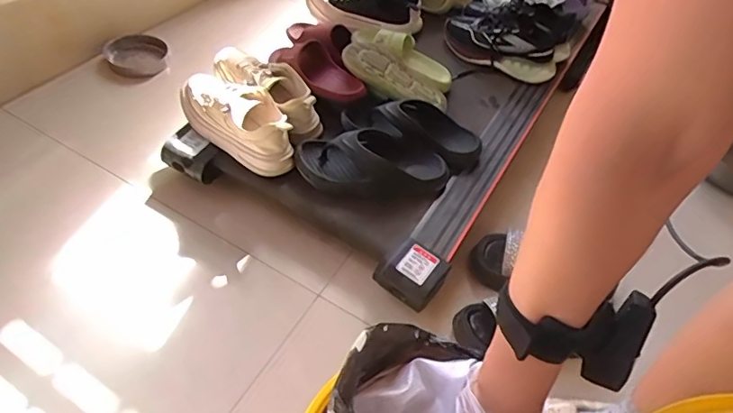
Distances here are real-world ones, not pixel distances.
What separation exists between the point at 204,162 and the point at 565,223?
30.35 inches

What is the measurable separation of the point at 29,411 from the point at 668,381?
2.630 feet

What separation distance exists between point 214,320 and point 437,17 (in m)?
0.964

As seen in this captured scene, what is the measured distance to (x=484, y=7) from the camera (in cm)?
139.6

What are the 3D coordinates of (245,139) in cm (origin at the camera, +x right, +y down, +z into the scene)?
(-21.4, -11.9, 89.1)

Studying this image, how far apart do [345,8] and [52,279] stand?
84.9 centimetres

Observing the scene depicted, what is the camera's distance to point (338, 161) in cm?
93.6

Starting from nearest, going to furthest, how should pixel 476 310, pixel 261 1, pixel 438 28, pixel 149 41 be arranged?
pixel 476 310
pixel 149 41
pixel 438 28
pixel 261 1

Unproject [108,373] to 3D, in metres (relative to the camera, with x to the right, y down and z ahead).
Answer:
(-0.379, 0.246, 0.741)

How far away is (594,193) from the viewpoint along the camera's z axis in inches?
11.05

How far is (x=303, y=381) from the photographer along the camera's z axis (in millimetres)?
772

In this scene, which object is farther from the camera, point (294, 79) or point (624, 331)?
point (294, 79)

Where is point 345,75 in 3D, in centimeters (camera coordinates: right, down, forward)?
(-4.6, -28.6, 109.9)

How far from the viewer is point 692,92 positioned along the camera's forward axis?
0.797ft

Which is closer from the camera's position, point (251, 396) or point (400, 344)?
point (400, 344)

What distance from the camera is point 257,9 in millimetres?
1538

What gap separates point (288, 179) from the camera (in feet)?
3.044

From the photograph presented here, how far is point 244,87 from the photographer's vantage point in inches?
37.16

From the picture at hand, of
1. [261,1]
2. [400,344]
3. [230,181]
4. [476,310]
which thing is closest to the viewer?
[400,344]

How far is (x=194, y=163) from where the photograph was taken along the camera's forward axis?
93.4 centimetres

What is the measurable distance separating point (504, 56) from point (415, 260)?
2.082 feet

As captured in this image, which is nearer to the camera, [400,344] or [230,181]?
[400,344]

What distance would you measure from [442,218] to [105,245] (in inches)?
23.45
